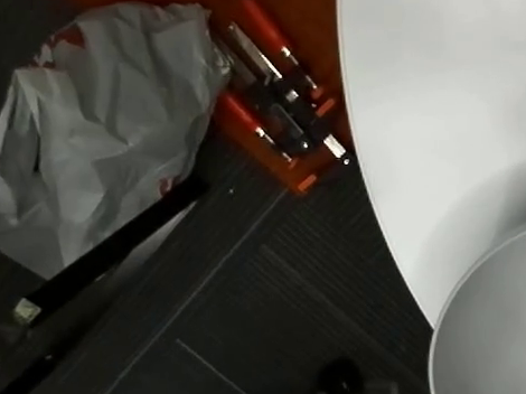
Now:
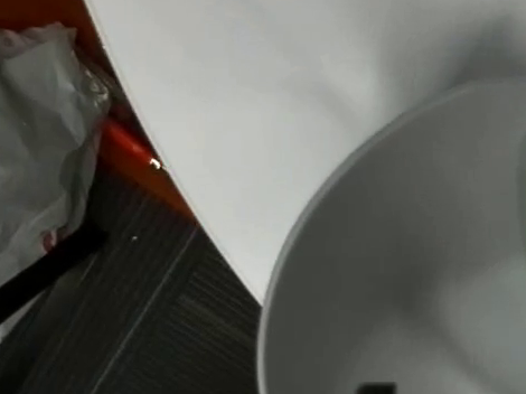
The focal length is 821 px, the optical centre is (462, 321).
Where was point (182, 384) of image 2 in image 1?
[252, 321]
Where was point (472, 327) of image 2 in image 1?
out of view
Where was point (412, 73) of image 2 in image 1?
out of view
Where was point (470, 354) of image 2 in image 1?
out of view
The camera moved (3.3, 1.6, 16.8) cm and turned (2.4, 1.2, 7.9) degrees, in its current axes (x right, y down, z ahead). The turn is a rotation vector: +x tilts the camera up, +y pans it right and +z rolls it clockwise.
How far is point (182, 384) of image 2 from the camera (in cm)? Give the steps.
Same point in image 1: (252, 321)
Lens distortion: small
Without the rotation = (252, 321) rotated by (-2.4, -1.2, -7.9) degrees = (238, 386)
Shift in x = 238 − 182 = 56 px
Pixels from centre = 238 − 462 = -224 px
Depth = (focal length × move right − pixels from centre × move ahead) / shift = (821 × 3.3 − (-224) × 16.8) / 56 = (2709.3 − (-3763.2)) / 56 = 6472.5 / 56 = 115.6 cm
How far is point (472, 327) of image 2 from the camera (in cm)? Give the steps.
Same point in image 1: out of view, so can't triangulate
Estimated depth ≈ 26.8 cm
